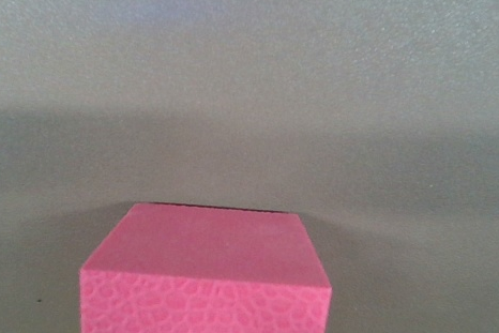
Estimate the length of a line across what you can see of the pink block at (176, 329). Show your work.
True span ≈ 5.7 cm
Endpoints: (81, 329), (323, 329)
Apparent span = 323 - 81 = 242 px
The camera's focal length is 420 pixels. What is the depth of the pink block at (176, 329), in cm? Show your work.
Distance from the camera = focal length × true span / apparent span = 420 × 5.7 / 242 = 9.9 cm
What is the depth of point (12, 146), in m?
0.154
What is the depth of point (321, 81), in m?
0.147
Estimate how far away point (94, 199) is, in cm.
16.0
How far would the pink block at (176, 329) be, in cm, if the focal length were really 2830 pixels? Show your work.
Distance from the camera = focal length × true span / apparent span = 2830 × 5.7 / 242 = 66.7 cm
